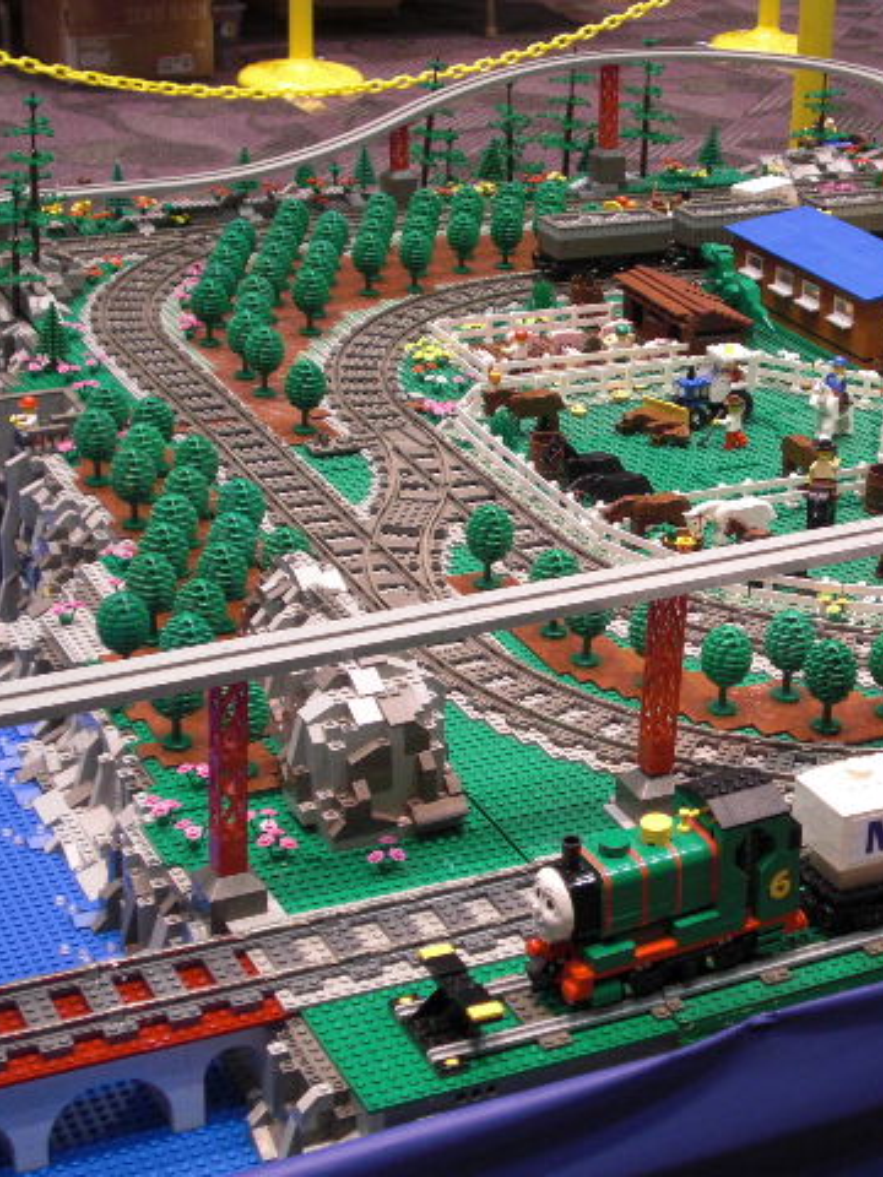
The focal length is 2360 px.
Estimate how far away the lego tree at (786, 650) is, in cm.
151.4
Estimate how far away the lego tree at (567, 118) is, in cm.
267.0
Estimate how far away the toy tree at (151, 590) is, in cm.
155.4
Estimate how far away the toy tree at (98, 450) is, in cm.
178.4
